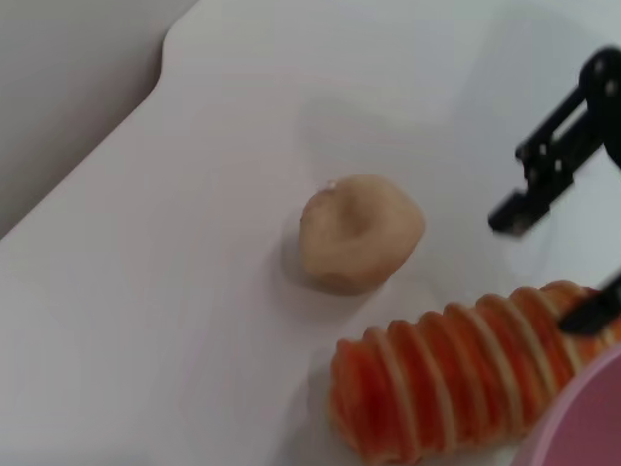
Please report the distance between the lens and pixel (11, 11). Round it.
Estimated at 33 cm.
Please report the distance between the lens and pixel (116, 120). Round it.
Estimated at 46 cm.
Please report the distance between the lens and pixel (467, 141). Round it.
Estimated at 43 cm.
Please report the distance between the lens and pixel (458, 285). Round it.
Estimated at 38 cm.
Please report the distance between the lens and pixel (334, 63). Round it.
Estimated at 46 cm.
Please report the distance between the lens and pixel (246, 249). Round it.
Estimated at 38 cm.
